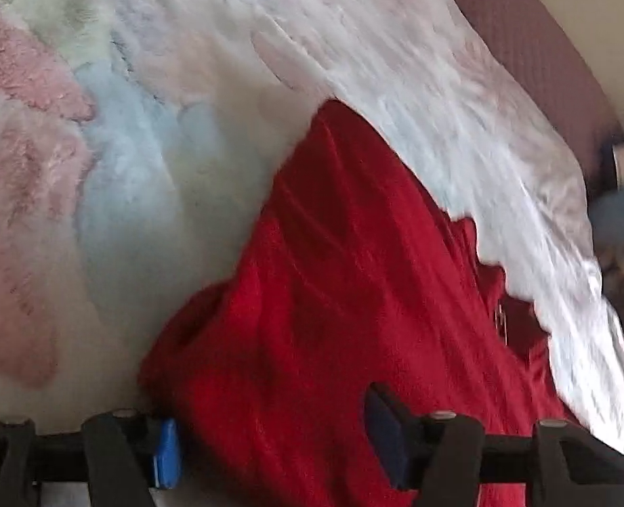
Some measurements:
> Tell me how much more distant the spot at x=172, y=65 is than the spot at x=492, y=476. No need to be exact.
Around 126 mm deeper.
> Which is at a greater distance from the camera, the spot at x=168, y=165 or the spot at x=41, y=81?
That would be the spot at x=168, y=165.
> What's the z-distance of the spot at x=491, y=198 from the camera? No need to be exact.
Looks like 654 mm.
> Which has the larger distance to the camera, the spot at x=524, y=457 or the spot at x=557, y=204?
The spot at x=557, y=204 is the farther one.
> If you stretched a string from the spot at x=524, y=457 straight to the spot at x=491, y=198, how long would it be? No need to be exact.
About 611 mm.
